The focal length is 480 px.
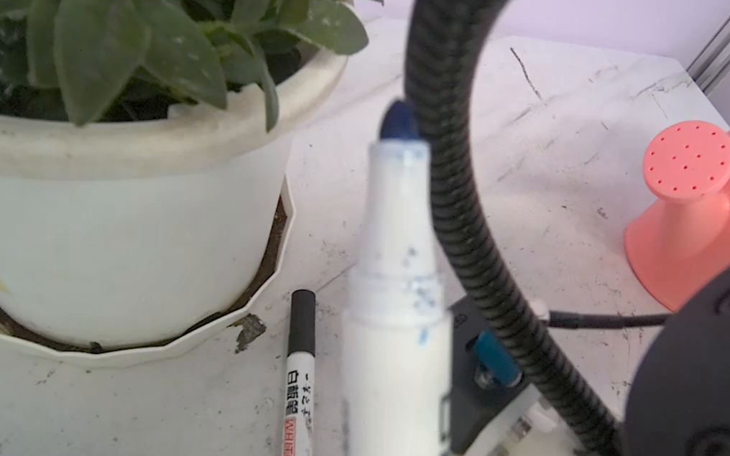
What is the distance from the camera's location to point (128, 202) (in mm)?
143

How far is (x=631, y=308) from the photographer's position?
0.34 metres

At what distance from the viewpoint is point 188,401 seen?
0.22m

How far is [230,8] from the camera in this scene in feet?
0.40

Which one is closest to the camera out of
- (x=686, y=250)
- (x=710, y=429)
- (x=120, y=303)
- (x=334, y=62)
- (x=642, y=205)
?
(x=710, y=429)

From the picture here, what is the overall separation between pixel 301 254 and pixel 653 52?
54.6 cm

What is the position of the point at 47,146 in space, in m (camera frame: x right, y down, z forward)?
(-0.067, -0.015, 0.111)

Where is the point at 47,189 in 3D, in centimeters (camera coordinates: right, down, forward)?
(-8.0, -0.8, 13.1)

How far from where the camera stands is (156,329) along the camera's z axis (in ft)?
0.71

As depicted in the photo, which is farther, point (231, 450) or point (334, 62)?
point (231, 450)

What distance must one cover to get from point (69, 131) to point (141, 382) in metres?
0.14

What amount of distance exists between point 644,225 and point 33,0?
0.37 meters

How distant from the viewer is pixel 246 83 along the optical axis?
13.5cm

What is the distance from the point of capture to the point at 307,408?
0.22 meters

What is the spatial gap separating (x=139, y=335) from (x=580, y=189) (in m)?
0.34

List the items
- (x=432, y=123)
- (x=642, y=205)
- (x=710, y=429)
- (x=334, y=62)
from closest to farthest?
1. (x=710, y=429)
2. (x=432, y=123)
3. (x=334, y=62)
4. (x=642, y=205)

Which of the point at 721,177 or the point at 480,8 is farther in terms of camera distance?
the point at 721,177

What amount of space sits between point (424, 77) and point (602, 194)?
0.39m

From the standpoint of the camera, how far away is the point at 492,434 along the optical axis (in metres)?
0.12

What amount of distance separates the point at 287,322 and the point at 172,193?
0.13 m

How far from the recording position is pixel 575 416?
0.11m

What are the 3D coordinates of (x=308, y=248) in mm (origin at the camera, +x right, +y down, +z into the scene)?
(-33, 12, 292)

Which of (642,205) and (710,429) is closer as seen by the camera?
(710,429)
